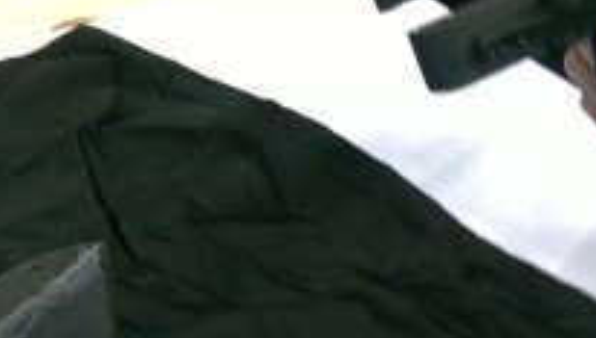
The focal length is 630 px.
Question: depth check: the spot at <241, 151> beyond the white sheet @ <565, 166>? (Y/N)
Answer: N

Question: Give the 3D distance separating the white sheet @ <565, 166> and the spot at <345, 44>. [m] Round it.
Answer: around 0.16 m

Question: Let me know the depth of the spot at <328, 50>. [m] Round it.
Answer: around 0.42 m

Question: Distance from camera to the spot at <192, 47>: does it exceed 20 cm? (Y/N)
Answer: Y

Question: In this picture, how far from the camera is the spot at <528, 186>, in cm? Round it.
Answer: around 35 cm

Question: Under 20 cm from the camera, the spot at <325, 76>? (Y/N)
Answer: N

